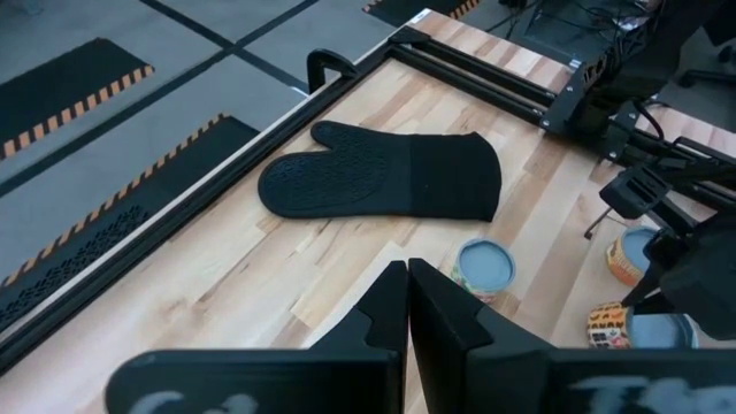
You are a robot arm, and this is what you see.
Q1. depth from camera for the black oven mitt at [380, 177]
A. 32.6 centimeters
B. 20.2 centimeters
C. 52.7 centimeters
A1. C. 52.7 centimeters

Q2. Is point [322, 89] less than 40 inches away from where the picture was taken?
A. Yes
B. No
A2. A. Yes

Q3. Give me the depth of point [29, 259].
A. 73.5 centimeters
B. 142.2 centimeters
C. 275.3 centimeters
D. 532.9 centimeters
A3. B. 142.2 centimeters

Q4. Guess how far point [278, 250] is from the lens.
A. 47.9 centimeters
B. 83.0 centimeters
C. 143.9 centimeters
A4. A. 47.9 centimeters

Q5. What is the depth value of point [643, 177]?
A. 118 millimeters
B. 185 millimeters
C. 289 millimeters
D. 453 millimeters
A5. C. 289 millimeters

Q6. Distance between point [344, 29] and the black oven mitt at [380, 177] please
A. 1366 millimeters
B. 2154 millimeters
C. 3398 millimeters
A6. B. 2154 millimeters

